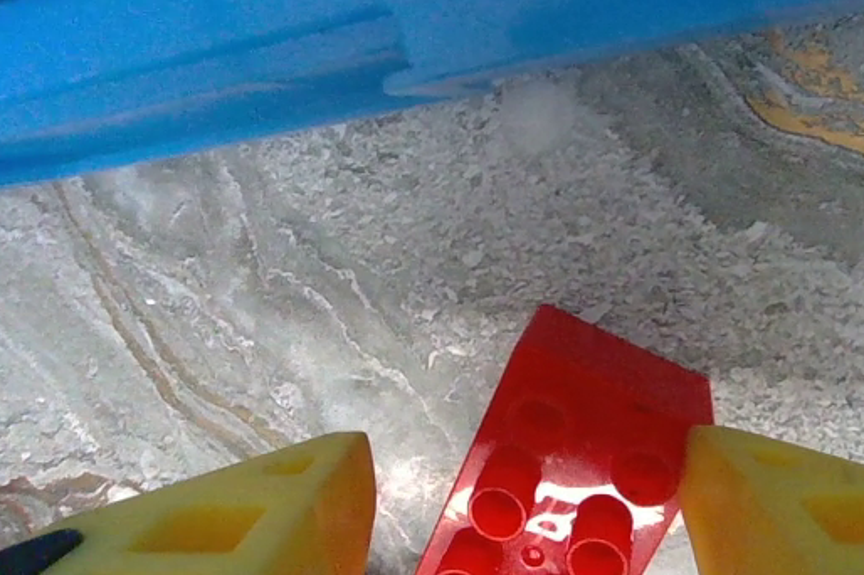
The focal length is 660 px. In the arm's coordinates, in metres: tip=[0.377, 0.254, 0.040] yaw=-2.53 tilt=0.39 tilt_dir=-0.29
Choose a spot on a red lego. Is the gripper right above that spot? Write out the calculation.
Red lego: at (562, 506)
Going straight down, the gripper lands at: (538, 447)
Error right in the image ≈ 0.003 m
Error up in the image ≈ -0.010 m
Image right, in the arm's axes = (cos(yaw), sin(yaw)) = (cos(-2.53), sin(-2.53)) = (-0.819, -0.574)
Image up, in the arm's axes = (-sin(yaw), cos(yaw)) = (0.574, -0.819)
Move = error right × image right + error up × image up = 0.003 × (-0.819, -0.574) + (-0.010) × (0.574, -0.819) = (-0.008, 0.006) m
Goal = tip + move = (0.377, 0.254) + (-0.008, 0.006) = (0.369, 0.260) m
Distance to move = √((-0.008)² + 0.006²) = 0.010 m
Lined up (within 0.02 m)? 0.010 < 0.02, so yes
